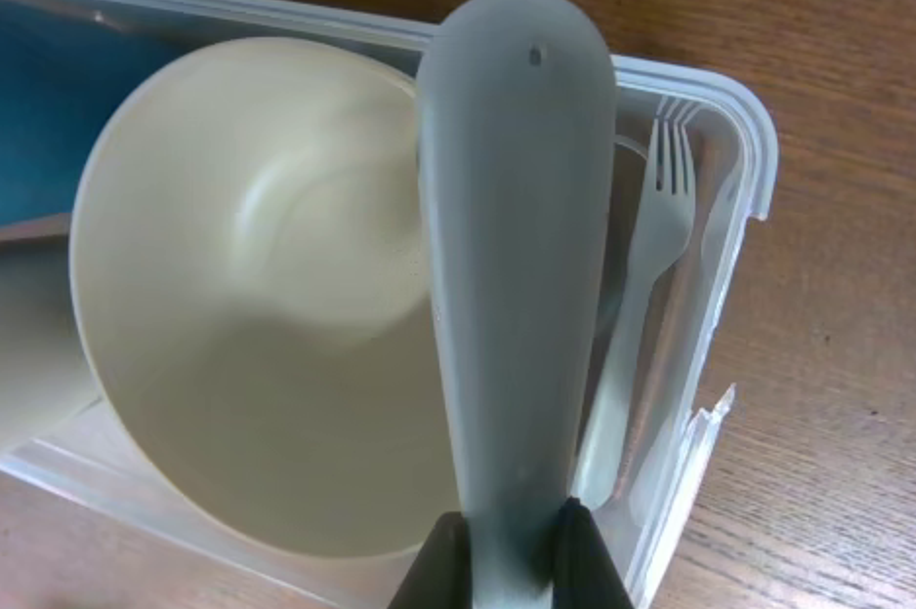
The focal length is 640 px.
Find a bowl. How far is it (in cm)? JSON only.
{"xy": [250, 274], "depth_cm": 26.1}
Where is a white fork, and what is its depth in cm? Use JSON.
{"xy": [666, 198], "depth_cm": 24.2}
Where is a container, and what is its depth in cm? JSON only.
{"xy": [176, 4], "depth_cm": 18.8}
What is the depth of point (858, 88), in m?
0.217
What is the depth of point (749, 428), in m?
0.258
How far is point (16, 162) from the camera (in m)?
0.201
